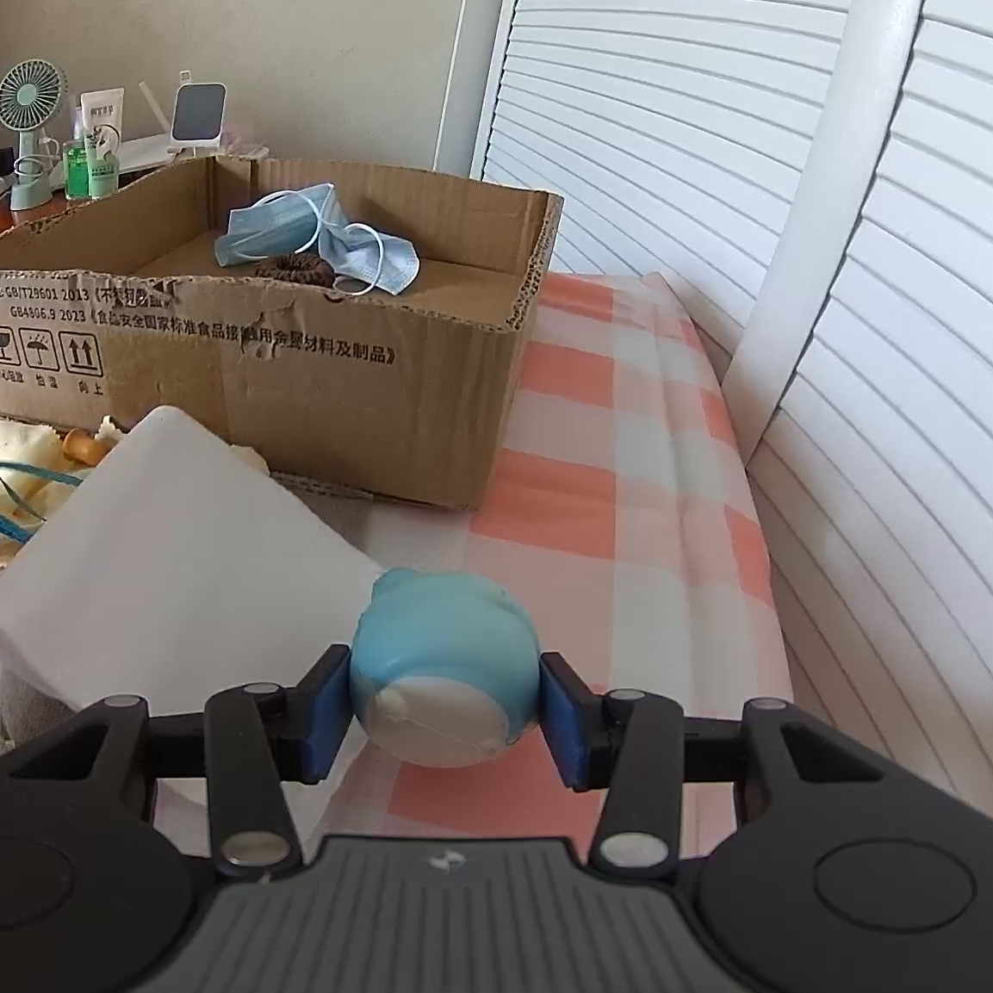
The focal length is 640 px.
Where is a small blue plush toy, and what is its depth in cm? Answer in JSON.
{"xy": [447, 648], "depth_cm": 12.9}
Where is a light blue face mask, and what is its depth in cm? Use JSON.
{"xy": [288, 221], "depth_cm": 35.7}
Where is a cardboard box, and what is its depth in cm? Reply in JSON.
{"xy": [92, 311], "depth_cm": 20.1}
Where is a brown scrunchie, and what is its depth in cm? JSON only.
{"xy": [307, 260], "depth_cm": 34.8}
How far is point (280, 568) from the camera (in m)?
0.18
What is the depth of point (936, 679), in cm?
23.1
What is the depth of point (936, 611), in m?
0.23
